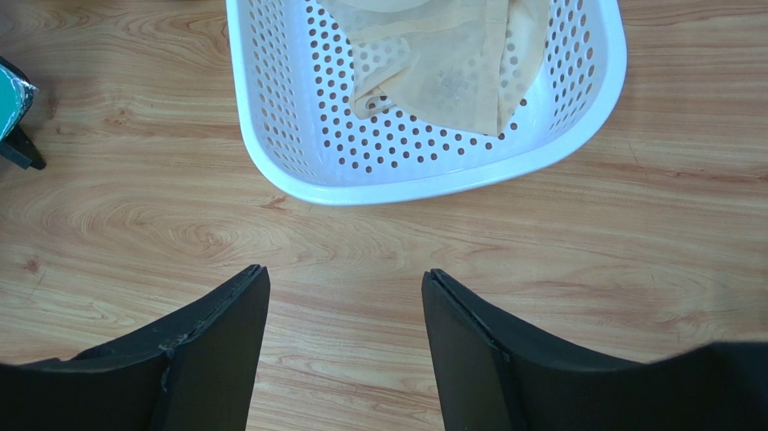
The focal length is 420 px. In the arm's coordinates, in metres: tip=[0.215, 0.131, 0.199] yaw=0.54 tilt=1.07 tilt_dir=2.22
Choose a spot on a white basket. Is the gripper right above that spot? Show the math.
White basket: pixel (422, 188)
Spot straight below the gripper: (397, 291)
Error right in the picture ≈ 0.026 m
Error up in the picture ≈ 0.058 m
Picture right, in the arm's axes = (cos(yaw), sin(yaw)) = (cos(0.54), sin(0.54)) = (0.858, 0.514)
Picture up, in the arm's axes = (-sin(yaw), cos(yaw)) = (-0.514, 0.858)
Move = error right × picture right + error up × picture up = 0.026 × (0.858, 0.514) + 0.058 × (-0.514, 0.858) = (-0.008, 0.063) m
Target = tip + move = (0.215, 0.131) + (-0.008, 0.063) = (0.207, 0.194) m
Length of the move = √((-0.008)² + 0.063²) = 0.064 m
Lined up (within 0.02 m)? 0.064 ≥ 0.02, so no
